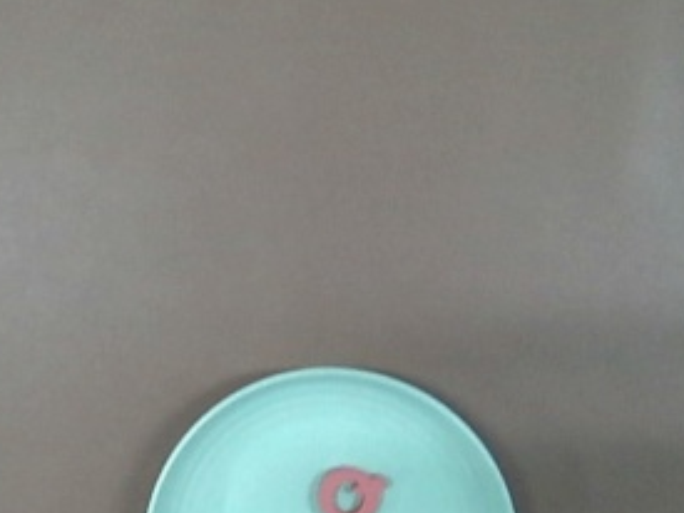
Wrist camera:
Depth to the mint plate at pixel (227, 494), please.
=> 20.7 inches
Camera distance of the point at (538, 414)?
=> 21.6 inches
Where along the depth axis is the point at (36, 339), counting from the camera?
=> 20.5 inches
